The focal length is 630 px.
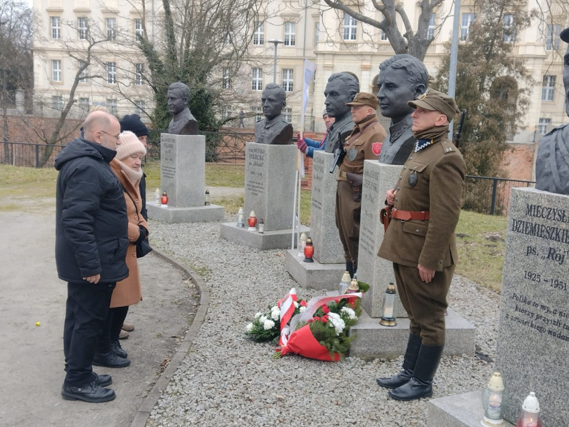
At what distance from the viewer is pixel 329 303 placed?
571cm

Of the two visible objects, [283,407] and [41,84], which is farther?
[41,84]

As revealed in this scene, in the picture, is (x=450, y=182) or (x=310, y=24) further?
(x=310, y=24)

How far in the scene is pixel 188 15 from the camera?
81.4ft

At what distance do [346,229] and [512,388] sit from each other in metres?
3.57

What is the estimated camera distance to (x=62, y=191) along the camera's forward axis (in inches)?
178

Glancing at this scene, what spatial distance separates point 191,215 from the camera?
1269 cm

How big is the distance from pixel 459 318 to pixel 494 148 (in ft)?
50.7

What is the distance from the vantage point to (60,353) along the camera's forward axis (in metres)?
5.82

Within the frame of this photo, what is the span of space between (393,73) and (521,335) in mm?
2801

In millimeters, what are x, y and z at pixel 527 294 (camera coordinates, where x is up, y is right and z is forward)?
(-467, 1406, 3597)

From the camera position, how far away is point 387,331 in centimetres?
565

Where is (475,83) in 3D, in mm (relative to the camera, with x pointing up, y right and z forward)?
(4247, 6246, 20545)

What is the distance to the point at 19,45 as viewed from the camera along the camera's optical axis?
39875 millimetres

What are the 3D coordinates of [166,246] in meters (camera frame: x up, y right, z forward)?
(-0.56, -1.97, 10.55)

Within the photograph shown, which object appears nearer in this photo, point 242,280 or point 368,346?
point 368,346

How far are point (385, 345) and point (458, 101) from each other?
16383 mm

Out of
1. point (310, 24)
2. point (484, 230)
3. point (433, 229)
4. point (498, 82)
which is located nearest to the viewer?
point (433, 229)

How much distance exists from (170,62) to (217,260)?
1816cm

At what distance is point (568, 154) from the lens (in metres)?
3.48

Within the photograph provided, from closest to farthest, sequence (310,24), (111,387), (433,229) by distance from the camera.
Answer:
(433,229)
(111,387)
(310,24)

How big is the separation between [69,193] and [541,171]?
3082 millimetres

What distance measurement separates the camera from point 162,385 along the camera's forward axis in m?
4.98
